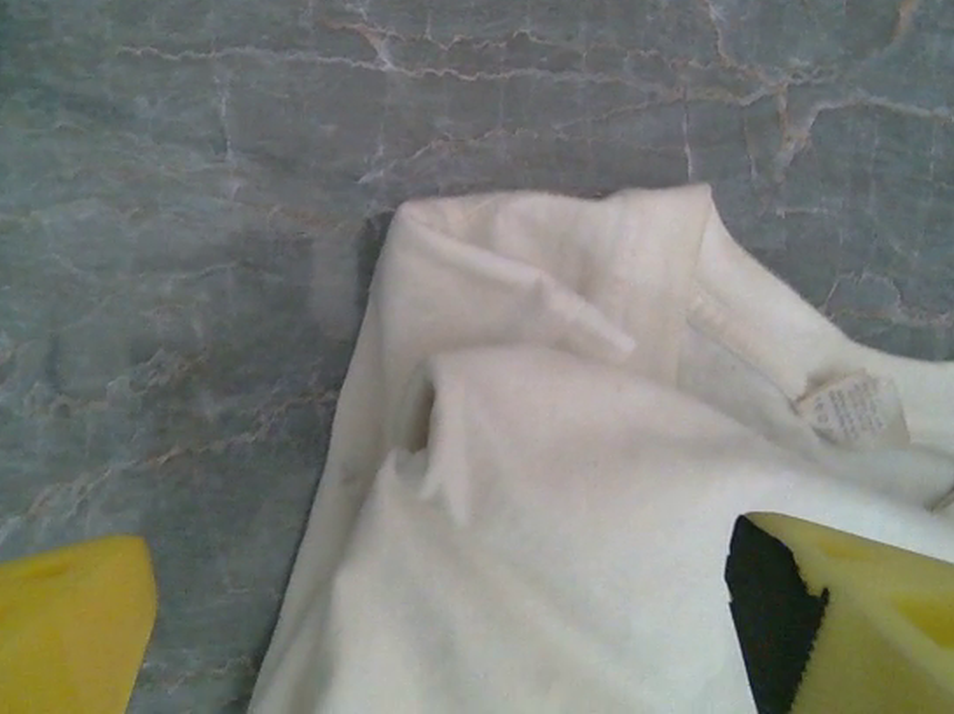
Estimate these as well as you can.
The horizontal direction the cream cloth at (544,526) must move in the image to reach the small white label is right.
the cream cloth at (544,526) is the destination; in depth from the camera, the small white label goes closer
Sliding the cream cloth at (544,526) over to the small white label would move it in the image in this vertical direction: up.
